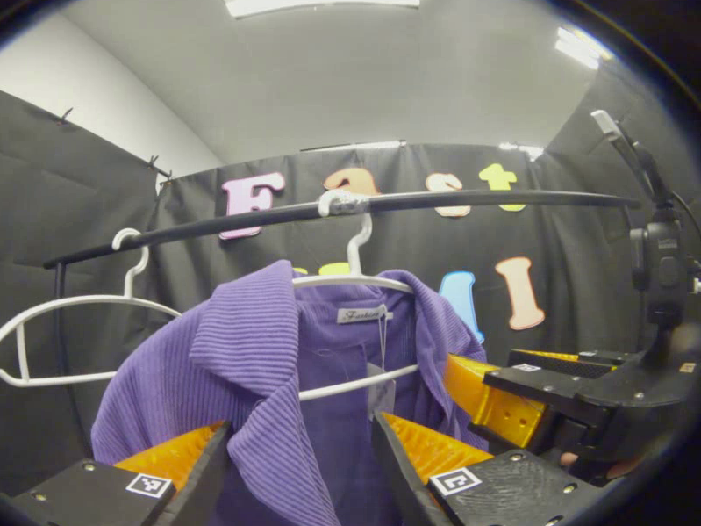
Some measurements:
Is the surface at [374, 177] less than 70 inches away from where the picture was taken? Yes.
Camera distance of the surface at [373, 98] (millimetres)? About 2119 millimetres.
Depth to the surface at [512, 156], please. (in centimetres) About 114 centimetres.
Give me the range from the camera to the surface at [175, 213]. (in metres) About 1.13 metres.
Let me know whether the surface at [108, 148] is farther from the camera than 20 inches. Yes.
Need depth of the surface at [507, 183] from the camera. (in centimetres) About 109 centimetres.
